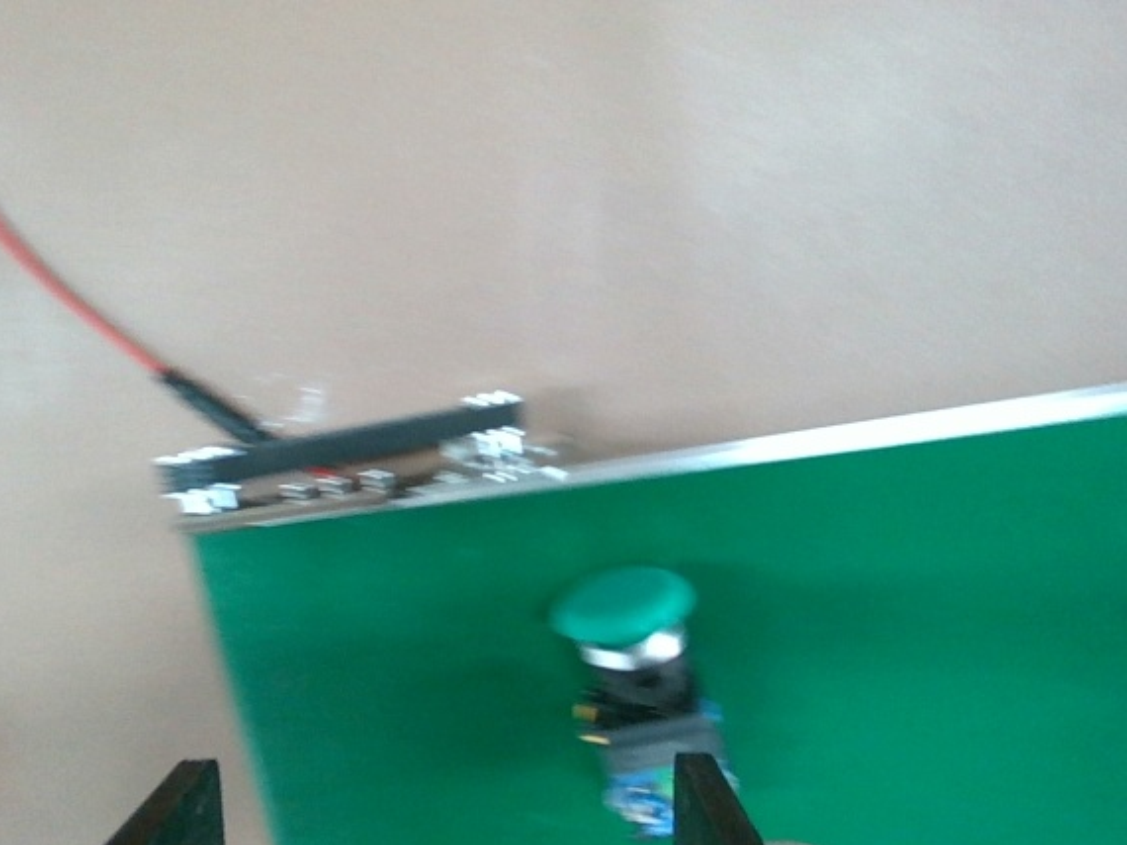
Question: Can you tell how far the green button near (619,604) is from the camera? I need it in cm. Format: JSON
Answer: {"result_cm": 23.2}

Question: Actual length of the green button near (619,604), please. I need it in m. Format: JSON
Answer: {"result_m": 0.043}

